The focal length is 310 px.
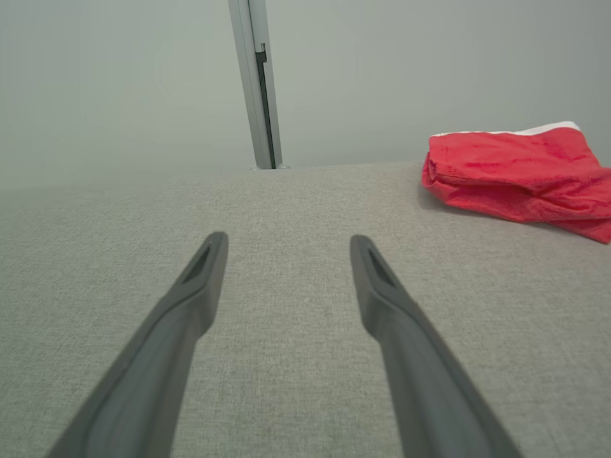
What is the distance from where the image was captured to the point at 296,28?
570mm

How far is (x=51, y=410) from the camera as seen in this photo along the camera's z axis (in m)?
0.167

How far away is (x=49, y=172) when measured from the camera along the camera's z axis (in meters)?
0.762

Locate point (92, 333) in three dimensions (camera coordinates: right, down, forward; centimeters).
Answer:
(-14.8, 7.3, 20.6)

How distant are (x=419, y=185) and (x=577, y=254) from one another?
15.5 centimetres

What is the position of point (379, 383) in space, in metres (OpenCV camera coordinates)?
(0.040, 0.085, 0.173)

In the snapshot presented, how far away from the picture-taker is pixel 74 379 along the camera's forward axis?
181 millimetres

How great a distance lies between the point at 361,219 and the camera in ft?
0.975

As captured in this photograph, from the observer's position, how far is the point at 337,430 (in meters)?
0.155

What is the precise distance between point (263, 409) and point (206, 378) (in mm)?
40

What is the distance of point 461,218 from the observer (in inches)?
11.48

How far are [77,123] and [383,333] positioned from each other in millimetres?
862

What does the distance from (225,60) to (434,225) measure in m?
0.535

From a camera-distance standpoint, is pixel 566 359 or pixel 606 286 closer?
pixel 566 359

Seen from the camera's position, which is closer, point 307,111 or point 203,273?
point 203,273

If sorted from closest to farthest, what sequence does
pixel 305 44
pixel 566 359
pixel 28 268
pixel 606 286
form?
pixel 566 359 → pixel 606 286 → pixel 28 268 → pixel 305 44

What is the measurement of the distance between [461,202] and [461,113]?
1.471ft

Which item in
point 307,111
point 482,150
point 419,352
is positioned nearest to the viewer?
point 419,352

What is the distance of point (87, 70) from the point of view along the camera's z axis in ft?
2.023

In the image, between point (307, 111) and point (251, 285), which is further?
point (307, 111)

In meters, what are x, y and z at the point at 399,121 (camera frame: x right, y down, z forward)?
(0.197, -0.228, 0.660)

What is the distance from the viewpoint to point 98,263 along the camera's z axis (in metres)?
0.265

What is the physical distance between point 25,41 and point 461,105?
0.909 m
